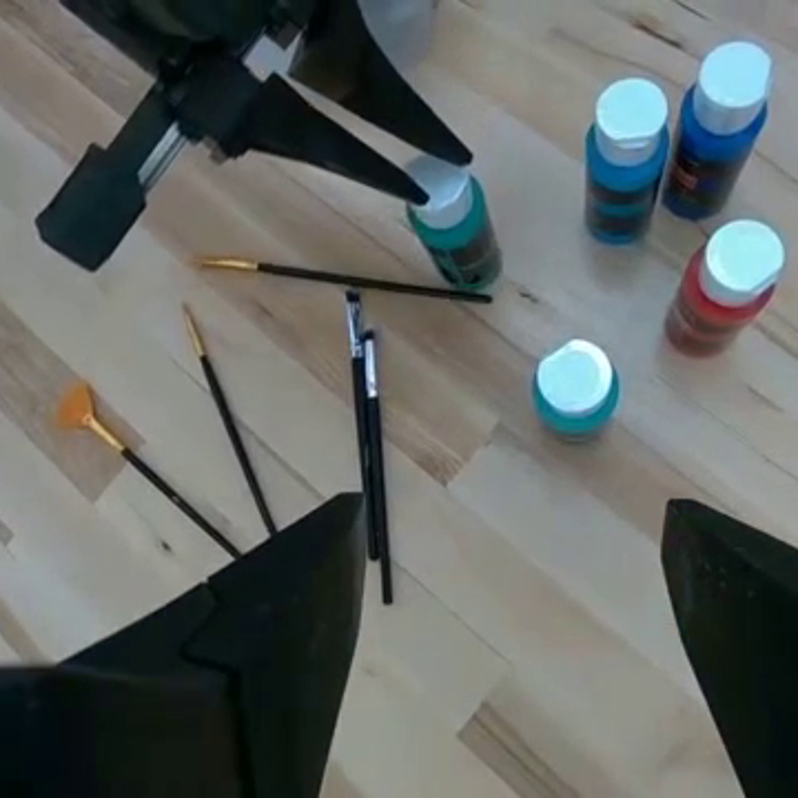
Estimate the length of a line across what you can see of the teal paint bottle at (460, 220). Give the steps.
True size ≈ 3.1 cm
Endpoints: (415, 233), (488, 213)
Size in the image = sqrt((488 - 415)^2 + (233 - 213)^2) = 76 px
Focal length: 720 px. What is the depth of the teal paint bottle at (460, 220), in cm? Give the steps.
Distance = focal length * true size / size in the image = 720 * 3.1 / 76 = 29.4 cm
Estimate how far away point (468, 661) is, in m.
0.35
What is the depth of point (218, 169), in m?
0.41
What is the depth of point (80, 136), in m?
0.43
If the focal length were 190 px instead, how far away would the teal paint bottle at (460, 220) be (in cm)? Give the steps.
Distance = focal length * true size / size in the image = 190 * 3.1 / 76 = 7.8 cm
